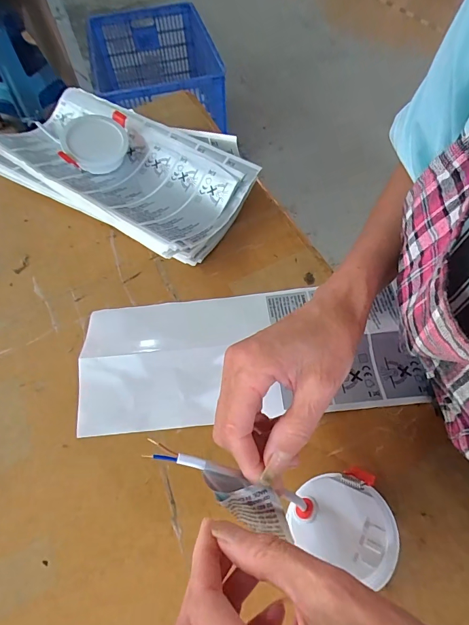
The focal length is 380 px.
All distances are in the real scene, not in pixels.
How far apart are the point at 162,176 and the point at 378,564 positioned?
1.338 feet

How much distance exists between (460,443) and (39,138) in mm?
558

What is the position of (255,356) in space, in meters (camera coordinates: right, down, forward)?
(0.011, 0.024, 0.207)

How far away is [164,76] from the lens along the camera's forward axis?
2.04 metres

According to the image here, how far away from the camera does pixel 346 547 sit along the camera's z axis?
0.23 metres

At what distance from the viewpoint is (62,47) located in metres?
1.37

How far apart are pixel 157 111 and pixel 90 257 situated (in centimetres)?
26.4

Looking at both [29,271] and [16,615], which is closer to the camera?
[16,615]

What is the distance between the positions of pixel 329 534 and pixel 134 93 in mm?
1514

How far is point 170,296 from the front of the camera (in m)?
0.38

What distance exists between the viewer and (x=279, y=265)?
0.39 m

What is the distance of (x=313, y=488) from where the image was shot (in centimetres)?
25.7

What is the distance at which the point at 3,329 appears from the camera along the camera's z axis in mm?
365

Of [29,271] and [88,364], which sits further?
[29,271]

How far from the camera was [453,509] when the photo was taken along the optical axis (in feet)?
0.87

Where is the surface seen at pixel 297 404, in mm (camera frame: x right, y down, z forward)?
(35, 52, 211)

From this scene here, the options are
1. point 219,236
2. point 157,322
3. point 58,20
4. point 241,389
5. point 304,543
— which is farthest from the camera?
point 58,20

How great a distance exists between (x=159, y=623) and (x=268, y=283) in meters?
0.28

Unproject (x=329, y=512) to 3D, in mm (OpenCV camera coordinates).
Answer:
(62, 131, 246)

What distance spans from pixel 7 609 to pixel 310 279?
1.144 ft

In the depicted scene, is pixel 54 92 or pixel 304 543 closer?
pixel 304 543

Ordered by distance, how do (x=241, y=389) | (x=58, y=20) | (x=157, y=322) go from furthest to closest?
(x=58, y=20), (x=157, y=322), (x=241, y=389)

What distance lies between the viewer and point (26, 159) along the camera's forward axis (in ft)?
1.44
